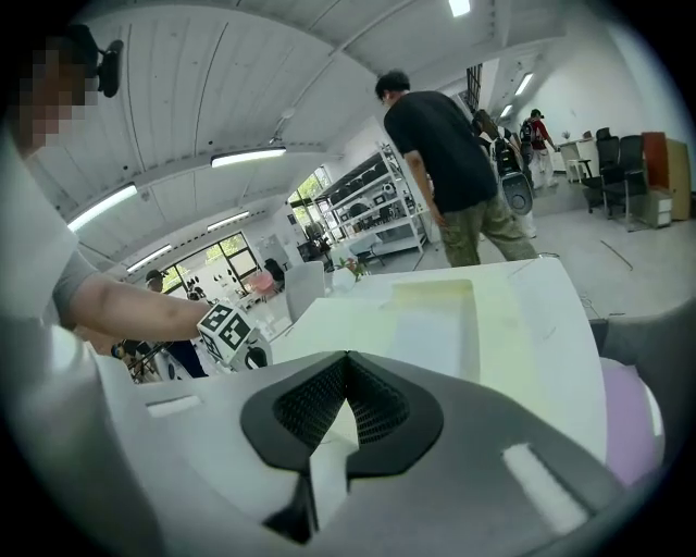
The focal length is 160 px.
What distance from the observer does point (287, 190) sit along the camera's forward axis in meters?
4.550

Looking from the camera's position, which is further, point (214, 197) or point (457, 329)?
point (214, 197)

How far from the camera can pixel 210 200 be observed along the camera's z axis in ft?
9.583

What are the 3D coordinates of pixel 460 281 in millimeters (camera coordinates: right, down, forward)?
(273, 23, 349)

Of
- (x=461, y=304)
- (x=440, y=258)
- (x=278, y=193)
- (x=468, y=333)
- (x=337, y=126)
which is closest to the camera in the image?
(x=468, y=333)

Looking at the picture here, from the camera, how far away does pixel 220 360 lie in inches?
9.47

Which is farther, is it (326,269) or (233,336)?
(326,269)

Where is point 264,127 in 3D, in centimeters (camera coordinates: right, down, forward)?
(-128.4, -223.6, 189.4)

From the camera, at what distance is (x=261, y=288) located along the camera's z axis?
4800 mm

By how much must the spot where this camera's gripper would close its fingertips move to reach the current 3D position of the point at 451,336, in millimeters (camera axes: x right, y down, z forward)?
(187, 60, 138)

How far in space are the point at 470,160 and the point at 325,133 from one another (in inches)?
135.16

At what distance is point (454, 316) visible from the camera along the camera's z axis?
28.2cm

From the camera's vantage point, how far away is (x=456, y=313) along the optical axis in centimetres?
28.3

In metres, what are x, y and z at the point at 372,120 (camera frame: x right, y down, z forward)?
(0.500, -3.023, 2.561)

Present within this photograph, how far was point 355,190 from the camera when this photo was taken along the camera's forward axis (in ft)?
9.940

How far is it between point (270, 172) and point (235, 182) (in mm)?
862

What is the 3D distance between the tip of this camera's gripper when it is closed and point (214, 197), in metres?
4.480

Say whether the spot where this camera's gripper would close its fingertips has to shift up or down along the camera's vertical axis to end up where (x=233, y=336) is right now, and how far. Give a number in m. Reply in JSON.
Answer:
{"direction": "down", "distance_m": 0.066}

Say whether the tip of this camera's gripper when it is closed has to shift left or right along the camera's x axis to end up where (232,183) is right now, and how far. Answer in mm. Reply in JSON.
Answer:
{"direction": "left", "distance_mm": 2495}

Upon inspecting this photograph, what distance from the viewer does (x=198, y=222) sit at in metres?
3.070

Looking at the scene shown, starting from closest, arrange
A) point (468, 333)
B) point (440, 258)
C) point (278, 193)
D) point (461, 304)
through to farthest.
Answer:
1. point (468, 333)
2. point (461, 304)
3. point (440, 258)
4. point (278, 193)

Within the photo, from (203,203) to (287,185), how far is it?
96.66 inches

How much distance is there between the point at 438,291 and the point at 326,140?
4212 millimetres

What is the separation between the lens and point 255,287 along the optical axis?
4826mm

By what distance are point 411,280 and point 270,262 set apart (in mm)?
5779

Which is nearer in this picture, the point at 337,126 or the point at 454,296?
the point at 454,296

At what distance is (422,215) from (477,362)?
123.56 inches
